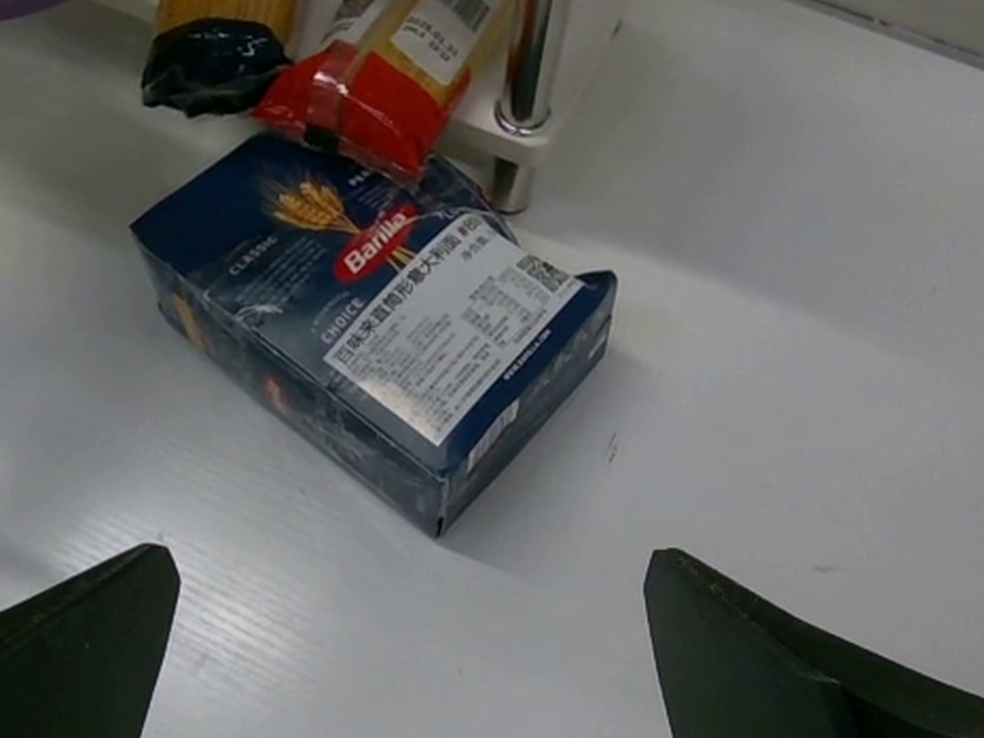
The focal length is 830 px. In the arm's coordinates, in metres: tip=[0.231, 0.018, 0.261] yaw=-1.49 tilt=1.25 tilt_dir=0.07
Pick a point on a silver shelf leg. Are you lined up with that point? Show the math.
Silver shelf leg: pixel (527, 83)
Going straight down, the gripper lands at: (406, 702)
Offset right in the image ≈ 0.053 m
Offset up in the image ≈ 0.279 m
Image right, in the arm's axes = (cos(yaw), sin(yaw)) = (cos(-1.49), sin(-1.49)) = (0.081, -0.997)
Image up, in the arm's axes = (-sin(yaw), cos(yaw)) = (0.997, 0.081)
Move = offset right × image right + offset up × image up = 0.053 × (0.081, -0.997) + 0.279 × (0.997, 0.081) = (0.282, -0.030) m
New position = tip + move = (0.231, 0.018) + (0.282, -0.030) = (0.513, -0.012) m
Length of the move = √(0.282² + (-0.030)²) = 0.284 m
Lined up (within 0.02 m)? 0.284 ≥ 0.02, so no
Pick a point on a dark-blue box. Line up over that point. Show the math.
Dark-blue box: pixel (381, 311)
Going straight down, the gripper lands at: (406, 702)
Offset right in the image ≈ -0.014 m
Offset up in the image ≈ 0.159 m
Image right, in the arm's axes = (cos(yaw), sin(yaw)) = (cos(-1.49), sin(-1.49)) = (0.081, -0.997)
Image up, in the arm's axes = (-sin(yaw), cos(yaw)) = (0.997, 0.081)
Move = offset right × image right + offset up × image up = -0.014 × (0.081, -0.997) + 0.159 × (0.997, 0.081) = (0.157, 0.027) m
New position = tip + move = (0.231, 0.018) + (0.157, 0.027) = (0.388, 0.045) m
Length of the move = √(0.157² + 0.027²) = 0.159 m
Lined up before moving (within 0.02 m)? 0.159 ≥ 0.02, so no
